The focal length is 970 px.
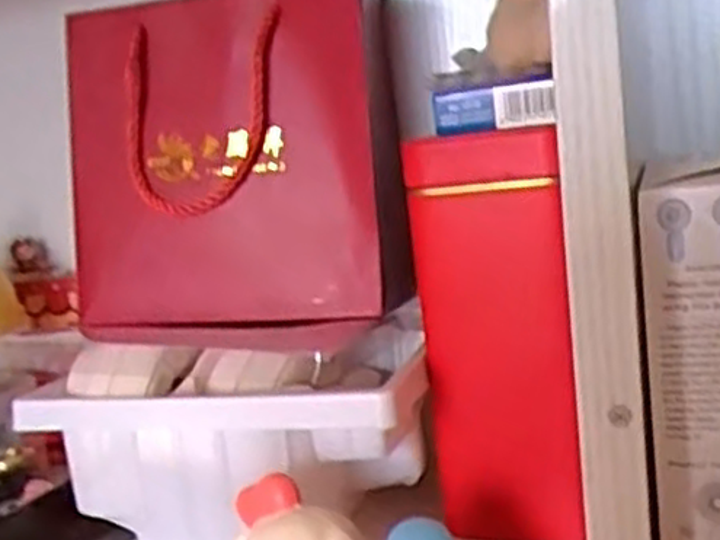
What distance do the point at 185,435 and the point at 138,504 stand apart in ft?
0.162

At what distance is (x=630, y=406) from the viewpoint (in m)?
0.294

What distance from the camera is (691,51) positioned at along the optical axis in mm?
467

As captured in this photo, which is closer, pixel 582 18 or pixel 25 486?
pixel 582 18

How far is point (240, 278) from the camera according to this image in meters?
0.465

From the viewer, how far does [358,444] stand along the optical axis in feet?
1.314

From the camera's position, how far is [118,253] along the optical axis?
1.535ft

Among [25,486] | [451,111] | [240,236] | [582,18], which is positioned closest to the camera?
[582,18]

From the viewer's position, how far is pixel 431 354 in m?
0.436

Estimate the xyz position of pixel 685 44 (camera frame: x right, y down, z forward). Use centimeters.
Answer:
(15.5, -10.7, 46.7)

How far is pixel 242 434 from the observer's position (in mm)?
413

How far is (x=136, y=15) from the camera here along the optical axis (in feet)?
1.522

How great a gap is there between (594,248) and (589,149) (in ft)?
0.094

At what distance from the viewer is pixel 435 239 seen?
1.378ft

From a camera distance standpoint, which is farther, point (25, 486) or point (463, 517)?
point (25, 486)

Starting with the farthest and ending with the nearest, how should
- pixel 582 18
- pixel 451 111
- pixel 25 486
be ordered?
pixel 25 486 > pixel 451 111 > pixel 582 18

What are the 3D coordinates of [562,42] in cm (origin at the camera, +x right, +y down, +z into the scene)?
(5.7, -6.4, 27.6)

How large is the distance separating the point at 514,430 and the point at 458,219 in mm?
99

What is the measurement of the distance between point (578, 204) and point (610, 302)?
30mm

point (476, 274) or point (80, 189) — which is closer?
point (476, 274)

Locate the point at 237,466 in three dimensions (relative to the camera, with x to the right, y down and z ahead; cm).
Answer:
(-5.2, 8.4, 41.4)

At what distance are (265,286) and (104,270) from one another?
8.0cm

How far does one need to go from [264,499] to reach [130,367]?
0.094 meters
